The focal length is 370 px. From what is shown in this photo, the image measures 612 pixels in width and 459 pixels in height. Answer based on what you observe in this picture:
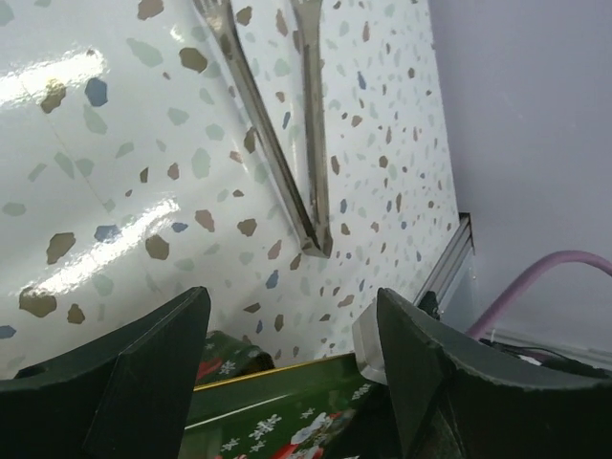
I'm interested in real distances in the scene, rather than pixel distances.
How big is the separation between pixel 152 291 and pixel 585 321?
76.6 centimetres

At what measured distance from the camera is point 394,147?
0.477 meters

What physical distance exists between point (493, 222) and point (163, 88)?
62.2 centimetres

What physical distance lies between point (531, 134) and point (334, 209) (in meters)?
0.376

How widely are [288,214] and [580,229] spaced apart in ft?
1.728

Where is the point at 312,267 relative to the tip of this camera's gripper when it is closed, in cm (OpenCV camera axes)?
(0.8, 1.0, 22.4)

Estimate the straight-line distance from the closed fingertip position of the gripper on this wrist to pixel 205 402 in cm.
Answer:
6.2

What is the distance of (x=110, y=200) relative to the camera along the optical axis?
0.724ft

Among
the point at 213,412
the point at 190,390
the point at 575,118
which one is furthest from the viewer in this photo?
the point at 575,118

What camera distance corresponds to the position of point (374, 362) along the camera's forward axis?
0.207 meters

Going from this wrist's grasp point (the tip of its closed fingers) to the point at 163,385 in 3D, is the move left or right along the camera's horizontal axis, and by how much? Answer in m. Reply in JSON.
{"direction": "left", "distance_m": 0.032}

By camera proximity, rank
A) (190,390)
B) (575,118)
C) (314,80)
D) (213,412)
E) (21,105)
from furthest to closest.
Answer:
(575,118) → (314,80) → (21,105) → (213,412) → (190,390)

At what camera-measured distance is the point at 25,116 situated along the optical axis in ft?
0.610

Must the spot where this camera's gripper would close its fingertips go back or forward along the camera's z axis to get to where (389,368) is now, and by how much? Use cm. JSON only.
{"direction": "back", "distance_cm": 2.1}

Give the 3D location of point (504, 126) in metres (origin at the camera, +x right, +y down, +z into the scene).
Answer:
(0.301, -0.165, 0.578)

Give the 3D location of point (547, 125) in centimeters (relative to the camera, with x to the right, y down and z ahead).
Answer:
(34.6, -15.7, 54.2)

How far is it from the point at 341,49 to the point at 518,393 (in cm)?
38.6

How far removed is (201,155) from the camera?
0.869 ft

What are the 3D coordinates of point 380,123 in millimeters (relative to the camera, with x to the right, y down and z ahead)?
(81, -130, 444)

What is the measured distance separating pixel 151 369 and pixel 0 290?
148 millimetres

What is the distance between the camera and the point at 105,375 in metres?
0.072

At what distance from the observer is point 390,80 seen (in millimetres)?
453

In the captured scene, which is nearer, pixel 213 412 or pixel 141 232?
pixel 213 412

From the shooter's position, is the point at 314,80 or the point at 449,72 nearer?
the point at 314,80

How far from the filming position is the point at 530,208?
0.628 meters

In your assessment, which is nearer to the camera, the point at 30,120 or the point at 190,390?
the point at 190,390

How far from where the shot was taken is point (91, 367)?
0.237ft
